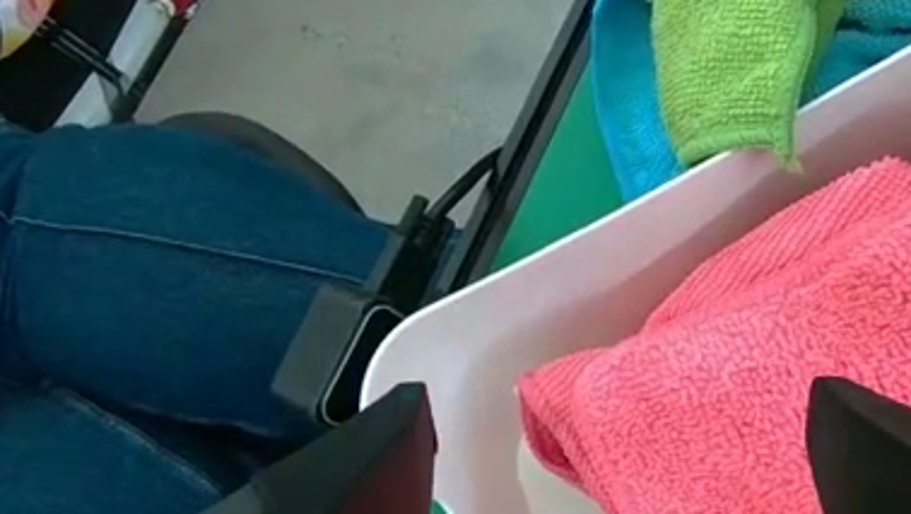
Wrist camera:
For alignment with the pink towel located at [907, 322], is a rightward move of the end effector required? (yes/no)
yes
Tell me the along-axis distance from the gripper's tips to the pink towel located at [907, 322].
2.4in
